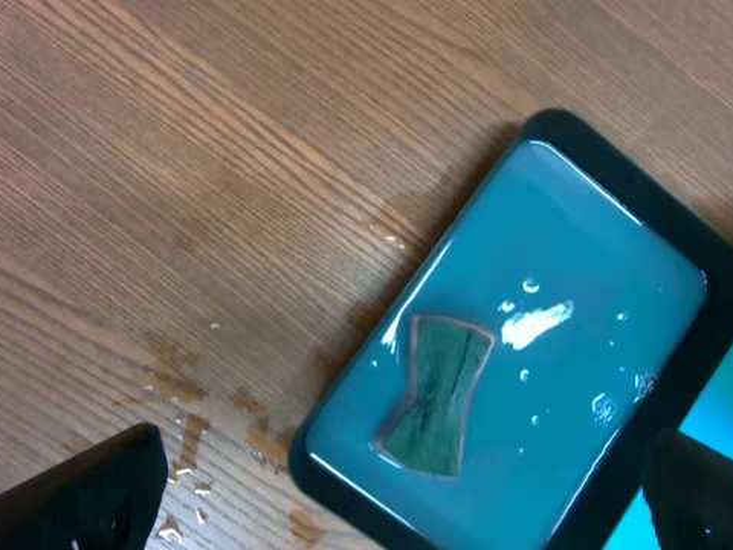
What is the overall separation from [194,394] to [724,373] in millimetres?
355

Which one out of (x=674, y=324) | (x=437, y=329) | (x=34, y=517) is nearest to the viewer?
(x=34, y=517)

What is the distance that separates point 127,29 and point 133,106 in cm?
4.9

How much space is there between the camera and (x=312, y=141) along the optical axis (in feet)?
1.057

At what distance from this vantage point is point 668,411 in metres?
0.300

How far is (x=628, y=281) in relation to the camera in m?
0.323

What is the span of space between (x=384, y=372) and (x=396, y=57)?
0.207m

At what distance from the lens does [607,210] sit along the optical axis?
325 millimetres

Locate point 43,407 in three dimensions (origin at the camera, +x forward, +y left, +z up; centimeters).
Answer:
(30.3, 18.8, -7.7)

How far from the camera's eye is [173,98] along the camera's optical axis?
0.319m

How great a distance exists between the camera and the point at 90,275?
1.015ft

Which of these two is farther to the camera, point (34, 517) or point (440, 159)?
point (440, 159)

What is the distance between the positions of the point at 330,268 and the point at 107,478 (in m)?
0.241

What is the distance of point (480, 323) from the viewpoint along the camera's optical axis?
0.317 metres

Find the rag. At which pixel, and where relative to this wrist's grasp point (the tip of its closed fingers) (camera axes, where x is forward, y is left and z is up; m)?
(435, 394), offset (0.197, -0.035, -0.037)

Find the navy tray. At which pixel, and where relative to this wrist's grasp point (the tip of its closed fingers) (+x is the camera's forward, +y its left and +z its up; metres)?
(649,260), offset (0.230, -0.188, 0.044)

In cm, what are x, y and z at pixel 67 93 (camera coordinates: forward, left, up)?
(31.5, 18.1, 11.0)

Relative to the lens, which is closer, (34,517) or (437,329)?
(34,517)

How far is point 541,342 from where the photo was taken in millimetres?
319
